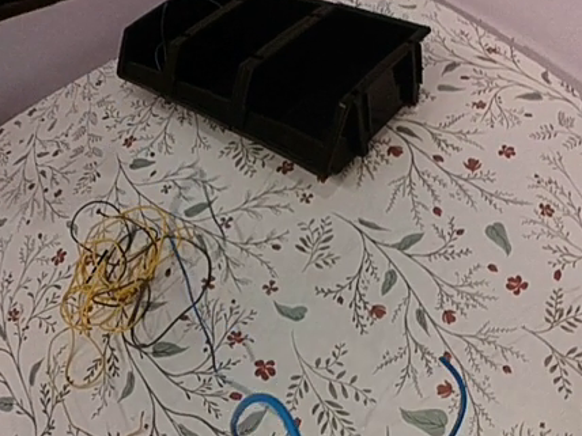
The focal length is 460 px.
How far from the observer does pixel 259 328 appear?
34.8 centimetres

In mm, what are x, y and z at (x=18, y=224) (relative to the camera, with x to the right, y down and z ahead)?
(-322, 6, 483)

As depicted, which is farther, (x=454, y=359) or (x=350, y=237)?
(x=350, y=237)

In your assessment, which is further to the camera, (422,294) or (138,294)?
(138,294)

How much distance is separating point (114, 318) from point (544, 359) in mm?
346

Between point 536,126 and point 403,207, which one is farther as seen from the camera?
point 536,126

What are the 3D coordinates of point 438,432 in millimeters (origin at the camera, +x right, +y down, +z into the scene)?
(97, 141, 273)

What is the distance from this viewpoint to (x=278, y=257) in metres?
0.384

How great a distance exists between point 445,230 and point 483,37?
30.6cm

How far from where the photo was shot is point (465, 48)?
1.671ft

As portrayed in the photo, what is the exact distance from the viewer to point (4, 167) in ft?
1.849

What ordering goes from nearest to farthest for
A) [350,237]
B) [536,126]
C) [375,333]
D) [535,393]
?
[535,393], [375,333], [350,237], [536,126]

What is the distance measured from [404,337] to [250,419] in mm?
124

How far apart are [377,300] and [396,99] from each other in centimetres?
21.4

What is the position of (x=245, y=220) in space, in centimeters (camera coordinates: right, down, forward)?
(-4.1, 0.2, 41.4)

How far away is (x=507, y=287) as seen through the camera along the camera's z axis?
32.4 cm

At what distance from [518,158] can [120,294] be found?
384mm

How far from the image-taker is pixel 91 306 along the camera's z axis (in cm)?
39.0

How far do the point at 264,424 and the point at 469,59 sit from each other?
0.447m

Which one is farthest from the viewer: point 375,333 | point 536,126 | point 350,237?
point 536,126

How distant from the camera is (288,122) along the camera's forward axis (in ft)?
1.570

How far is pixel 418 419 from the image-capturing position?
0.925ft

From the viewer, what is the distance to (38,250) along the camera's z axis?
0.450 m
